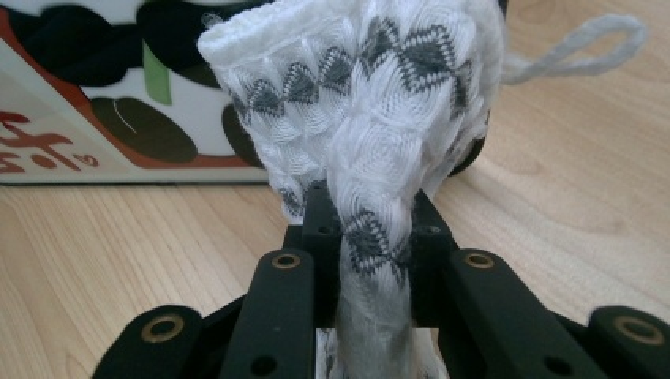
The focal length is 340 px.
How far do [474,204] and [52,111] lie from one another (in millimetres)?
178

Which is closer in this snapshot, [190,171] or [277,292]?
[277,292]

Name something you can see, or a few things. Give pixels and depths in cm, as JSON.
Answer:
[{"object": "cloth", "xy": [372, 119], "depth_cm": 7.0}]

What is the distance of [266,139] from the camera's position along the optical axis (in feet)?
0.30

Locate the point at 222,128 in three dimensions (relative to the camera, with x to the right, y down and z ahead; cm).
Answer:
(-4.4, -2.4, 13.5)

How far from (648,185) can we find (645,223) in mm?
14

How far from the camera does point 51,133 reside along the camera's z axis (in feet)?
0.52

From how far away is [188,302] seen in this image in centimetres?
16.7

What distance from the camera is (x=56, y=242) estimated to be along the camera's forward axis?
0.20 metres

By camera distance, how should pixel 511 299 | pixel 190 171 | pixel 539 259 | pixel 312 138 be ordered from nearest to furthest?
pixel 511 299
pixel 312 138
pixel 539 259
pixel 190 171

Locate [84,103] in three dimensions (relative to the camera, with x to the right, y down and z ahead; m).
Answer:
(-0.098, -0.034, 0.133)

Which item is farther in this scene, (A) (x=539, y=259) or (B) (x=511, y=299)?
(A) (x=539, y=259)

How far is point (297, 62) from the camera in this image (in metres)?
0.08

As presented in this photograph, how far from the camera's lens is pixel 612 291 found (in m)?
0.12

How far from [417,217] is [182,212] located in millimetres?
139

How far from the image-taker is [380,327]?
0.244ft

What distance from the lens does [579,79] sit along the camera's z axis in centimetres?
13.8

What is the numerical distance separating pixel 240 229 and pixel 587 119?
156mm
